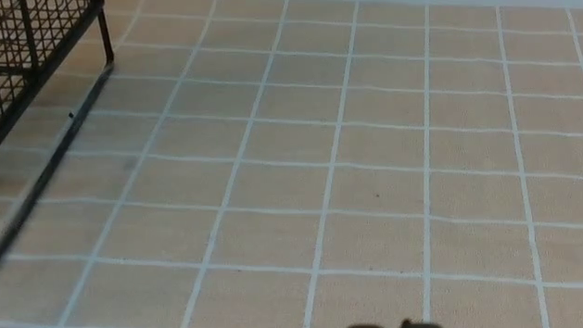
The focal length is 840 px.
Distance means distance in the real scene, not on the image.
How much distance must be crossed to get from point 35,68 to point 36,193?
0.202ft

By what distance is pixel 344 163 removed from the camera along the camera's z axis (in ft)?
1.423

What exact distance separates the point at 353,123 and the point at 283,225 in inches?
3.63

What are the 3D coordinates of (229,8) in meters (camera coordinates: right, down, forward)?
(-0.042, -0.107, 0.587)

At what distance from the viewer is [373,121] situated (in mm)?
463

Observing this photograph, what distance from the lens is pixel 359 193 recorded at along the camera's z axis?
0.413 metres

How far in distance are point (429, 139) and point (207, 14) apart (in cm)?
20.9

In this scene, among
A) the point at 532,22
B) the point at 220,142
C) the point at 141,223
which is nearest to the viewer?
the point at 141,223

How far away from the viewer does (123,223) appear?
1.330ft

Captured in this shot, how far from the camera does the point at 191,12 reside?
58.3 cm

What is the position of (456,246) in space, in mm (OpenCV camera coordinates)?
(75, 38, 377)

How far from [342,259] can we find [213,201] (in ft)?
0.252

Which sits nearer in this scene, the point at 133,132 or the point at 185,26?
the point at 133,132

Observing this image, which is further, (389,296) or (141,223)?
(141,223)

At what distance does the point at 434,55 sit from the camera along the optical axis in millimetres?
522

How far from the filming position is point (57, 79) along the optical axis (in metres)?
0.519

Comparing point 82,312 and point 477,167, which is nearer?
point 82,312

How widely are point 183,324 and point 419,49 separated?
259 millimetres

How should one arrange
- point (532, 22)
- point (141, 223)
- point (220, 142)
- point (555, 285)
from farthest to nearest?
point (532, 22) → point (220, 142) → point (141, 223) → point (555, 285)

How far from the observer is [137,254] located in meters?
0.387

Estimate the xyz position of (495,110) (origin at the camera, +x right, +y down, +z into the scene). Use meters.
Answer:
(0.115, -0.030, 0.466)

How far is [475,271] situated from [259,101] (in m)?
0.180

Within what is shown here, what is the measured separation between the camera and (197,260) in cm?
38.1
